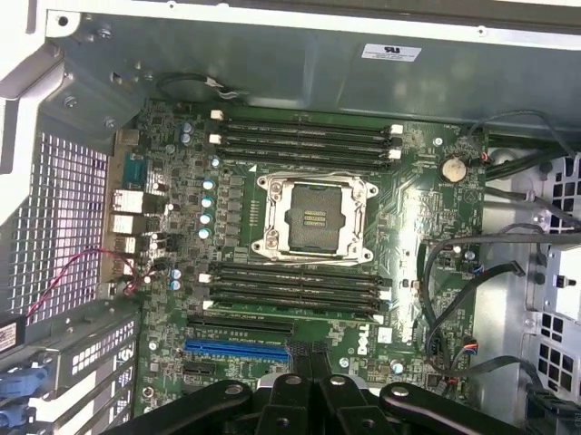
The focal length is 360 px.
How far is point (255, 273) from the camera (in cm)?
30.5
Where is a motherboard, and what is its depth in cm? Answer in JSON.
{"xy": [277, 228], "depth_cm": 30.0}
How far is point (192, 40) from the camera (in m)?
0.19
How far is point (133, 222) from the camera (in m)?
0.28
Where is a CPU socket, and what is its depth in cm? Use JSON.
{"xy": [315, 212], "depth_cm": 30.3}
